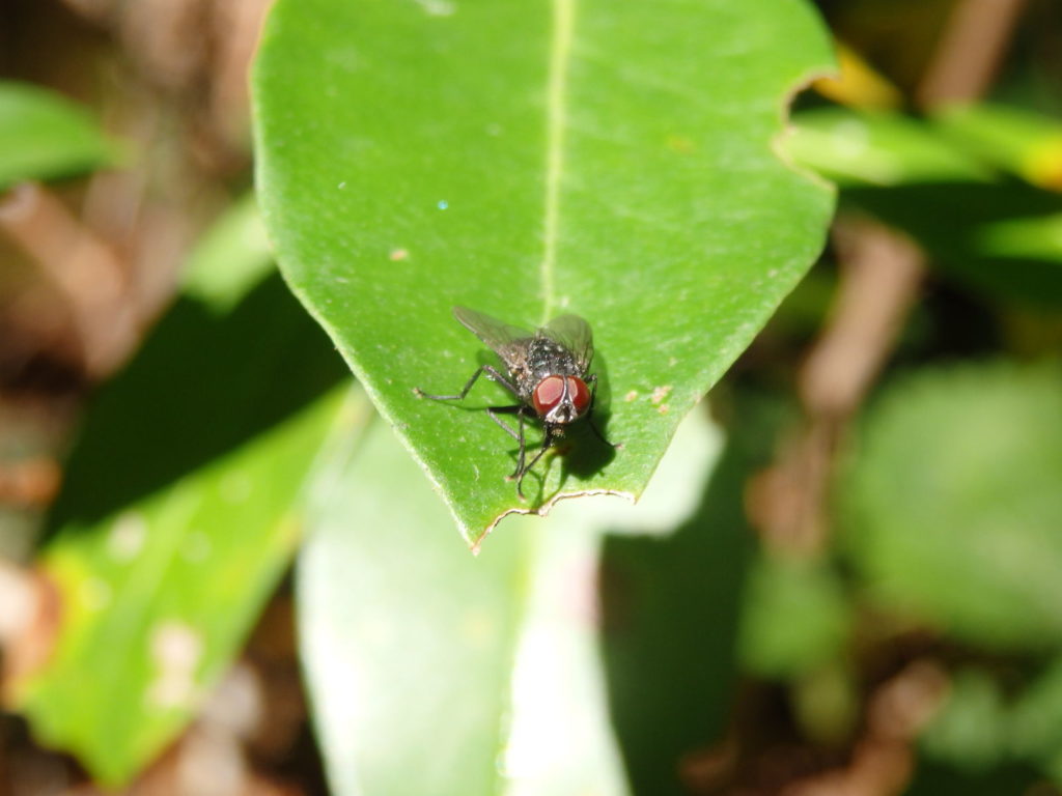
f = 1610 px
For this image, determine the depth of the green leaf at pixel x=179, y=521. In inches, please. Seen from the camera, the green leaf at pixel x=179, y=521 lies at a depth of 3.3 in.
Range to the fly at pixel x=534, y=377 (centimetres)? The fly at pixel x=534, y=377 appears at a camera distance of 7.1 cm.
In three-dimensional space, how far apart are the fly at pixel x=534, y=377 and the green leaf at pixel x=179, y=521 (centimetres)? Measured point to point, the fly at pixel x=534, y=377 and the green leaf at pixel x=179, y=521 are 2.4 cm apart.
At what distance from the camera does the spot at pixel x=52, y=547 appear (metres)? The spot at pixel x=52, y=547 appears at a camera distance of 0.087 m.
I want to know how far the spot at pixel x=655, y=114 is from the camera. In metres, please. The distance between the lens and the spot at pixel x=655, y=114 is 0.070 m.
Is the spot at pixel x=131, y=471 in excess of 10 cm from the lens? No.
